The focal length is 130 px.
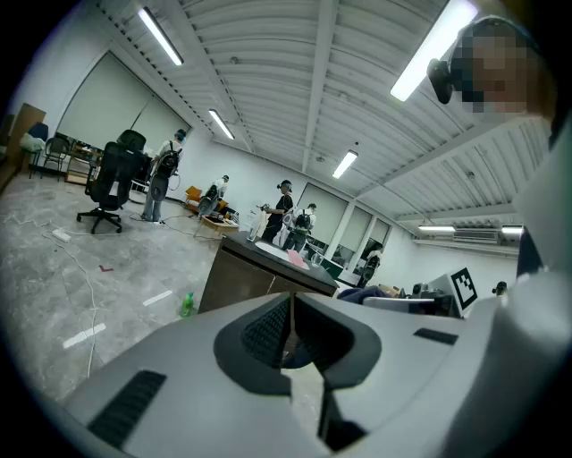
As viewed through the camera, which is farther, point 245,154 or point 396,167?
point 245,154

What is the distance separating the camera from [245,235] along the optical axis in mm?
1021

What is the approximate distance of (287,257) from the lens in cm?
110.0

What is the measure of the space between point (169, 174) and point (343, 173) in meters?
4.038

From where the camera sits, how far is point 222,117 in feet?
9.298

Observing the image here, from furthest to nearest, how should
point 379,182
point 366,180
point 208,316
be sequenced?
point 366,180 → point 379,182 → point 208,316

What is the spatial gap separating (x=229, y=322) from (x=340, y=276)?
15.500ft

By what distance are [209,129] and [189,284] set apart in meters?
5.184

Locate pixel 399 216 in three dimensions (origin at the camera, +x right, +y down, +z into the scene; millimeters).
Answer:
(3779, -422, 3813)

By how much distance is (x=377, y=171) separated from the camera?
8.479 feet

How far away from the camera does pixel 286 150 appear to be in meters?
3.605

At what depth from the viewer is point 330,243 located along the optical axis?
14.145ft

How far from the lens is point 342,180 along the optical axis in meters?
3.821

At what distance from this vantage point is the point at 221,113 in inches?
104.35

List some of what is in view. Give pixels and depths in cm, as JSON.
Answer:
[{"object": "cabinet", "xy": [240, 276], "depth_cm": 77.8}]

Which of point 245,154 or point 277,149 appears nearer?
point 277,149

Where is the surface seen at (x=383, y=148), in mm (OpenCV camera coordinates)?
(1695, -1411, 1902)

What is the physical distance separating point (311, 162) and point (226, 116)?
104.19 inches
